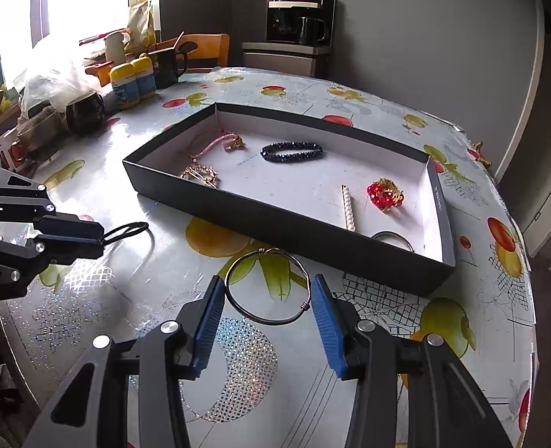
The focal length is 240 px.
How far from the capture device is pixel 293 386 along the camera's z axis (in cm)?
11.1

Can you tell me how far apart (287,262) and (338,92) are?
1.637ft

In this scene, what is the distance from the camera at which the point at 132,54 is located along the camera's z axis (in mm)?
551

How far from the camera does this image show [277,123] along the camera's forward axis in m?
0.282

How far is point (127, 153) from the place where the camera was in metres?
0.277

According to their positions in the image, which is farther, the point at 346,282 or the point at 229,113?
the point at 229,113

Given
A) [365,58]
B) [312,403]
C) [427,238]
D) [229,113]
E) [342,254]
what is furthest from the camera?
[365,58]

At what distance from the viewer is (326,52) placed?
3.321ft

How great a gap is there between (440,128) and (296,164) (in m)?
0.439

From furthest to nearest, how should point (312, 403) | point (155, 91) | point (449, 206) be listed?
point (155, 91)
point (449, 206)
point (312, 403)

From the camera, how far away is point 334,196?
0.219m

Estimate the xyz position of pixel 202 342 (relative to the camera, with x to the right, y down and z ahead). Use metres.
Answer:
(-0.026, 0.043, 0.076)

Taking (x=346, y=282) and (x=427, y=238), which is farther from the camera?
(x=427, y=238)

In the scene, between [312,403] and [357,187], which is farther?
[357,187]

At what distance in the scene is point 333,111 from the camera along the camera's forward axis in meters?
0.396

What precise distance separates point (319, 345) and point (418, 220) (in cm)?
15.8

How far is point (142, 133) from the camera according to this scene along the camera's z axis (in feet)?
1.047

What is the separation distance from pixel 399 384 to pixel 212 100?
50.9 cm

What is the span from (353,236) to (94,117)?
49.5 cm

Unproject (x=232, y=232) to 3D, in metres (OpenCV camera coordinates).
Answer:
(-0.034, 0.007, 0.188)

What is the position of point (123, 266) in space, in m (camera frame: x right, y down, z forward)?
(-0.120, 0.034, 0.157)

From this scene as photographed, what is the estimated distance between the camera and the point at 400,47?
2.925 ft

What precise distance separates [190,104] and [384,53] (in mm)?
1197
